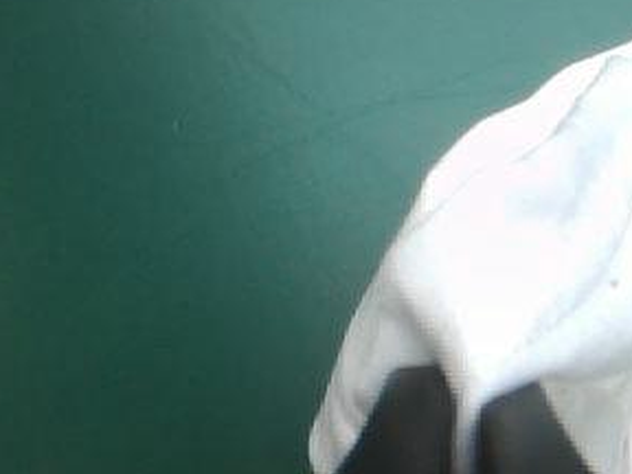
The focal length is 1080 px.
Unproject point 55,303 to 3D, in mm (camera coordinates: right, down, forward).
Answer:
(-84, 21, 373)

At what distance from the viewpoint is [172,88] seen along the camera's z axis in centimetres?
38.2

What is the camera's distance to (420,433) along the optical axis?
10.0 centimetres

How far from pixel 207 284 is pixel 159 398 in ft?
0.13

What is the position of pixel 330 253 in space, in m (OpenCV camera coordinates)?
(0.005, 0.005, 0.361)

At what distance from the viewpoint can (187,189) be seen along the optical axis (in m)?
0.38

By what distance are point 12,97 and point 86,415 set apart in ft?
0.37

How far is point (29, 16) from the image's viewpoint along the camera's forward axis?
0.40m

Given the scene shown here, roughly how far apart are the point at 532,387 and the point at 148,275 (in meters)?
0.27

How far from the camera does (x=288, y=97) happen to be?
37.5 cm

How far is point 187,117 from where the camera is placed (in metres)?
0.38

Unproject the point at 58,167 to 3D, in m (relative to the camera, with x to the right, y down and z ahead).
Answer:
(-0.086, -0.024, 0.382)

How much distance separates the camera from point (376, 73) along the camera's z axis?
0.37 m

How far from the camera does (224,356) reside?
0.36 m

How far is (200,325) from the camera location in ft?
1.20

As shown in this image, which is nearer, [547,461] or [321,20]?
[547,461]

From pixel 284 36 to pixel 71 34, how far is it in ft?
0.24

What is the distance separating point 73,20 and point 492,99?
0.15 metres

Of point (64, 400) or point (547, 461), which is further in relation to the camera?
point (64, 400)

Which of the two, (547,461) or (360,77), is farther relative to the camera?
(360,77)
